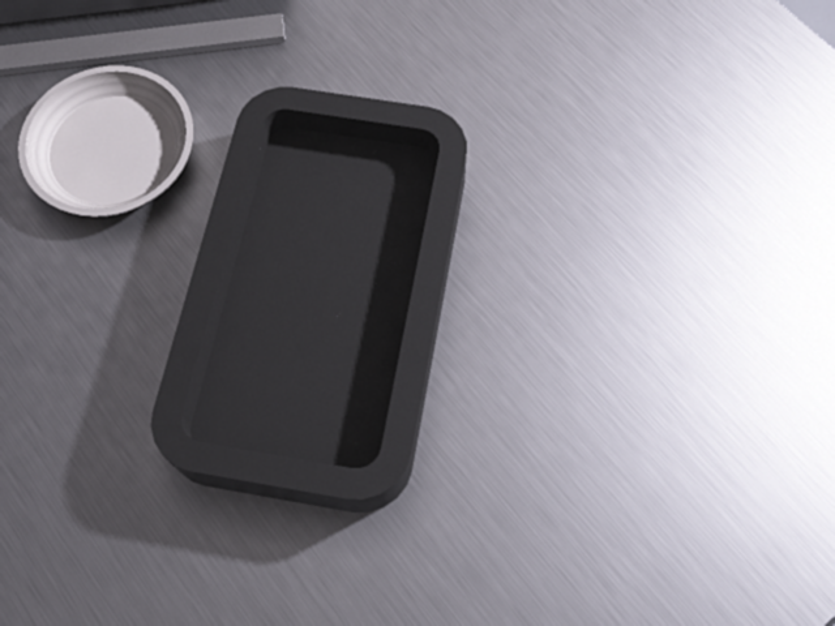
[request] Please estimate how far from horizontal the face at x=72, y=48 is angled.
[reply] 0°.
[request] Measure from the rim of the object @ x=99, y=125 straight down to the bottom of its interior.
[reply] 0.7cm.
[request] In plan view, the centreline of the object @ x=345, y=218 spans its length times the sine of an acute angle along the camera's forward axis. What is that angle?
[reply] 80°.
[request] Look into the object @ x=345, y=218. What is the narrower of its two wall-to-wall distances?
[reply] 5.6cm.
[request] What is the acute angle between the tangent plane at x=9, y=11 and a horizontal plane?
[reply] 90°.
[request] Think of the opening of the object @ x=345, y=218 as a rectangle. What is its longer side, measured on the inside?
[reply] 10.9cm.
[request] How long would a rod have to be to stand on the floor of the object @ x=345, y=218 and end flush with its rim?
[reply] 1.1cm.
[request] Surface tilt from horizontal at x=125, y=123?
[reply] 0°.
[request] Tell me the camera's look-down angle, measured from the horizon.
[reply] 68°.
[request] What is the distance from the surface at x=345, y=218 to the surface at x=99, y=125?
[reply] 9.3cm.
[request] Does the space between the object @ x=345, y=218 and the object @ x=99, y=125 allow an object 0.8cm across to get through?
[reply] Yep.
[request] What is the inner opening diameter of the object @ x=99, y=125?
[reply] 5.2cm.
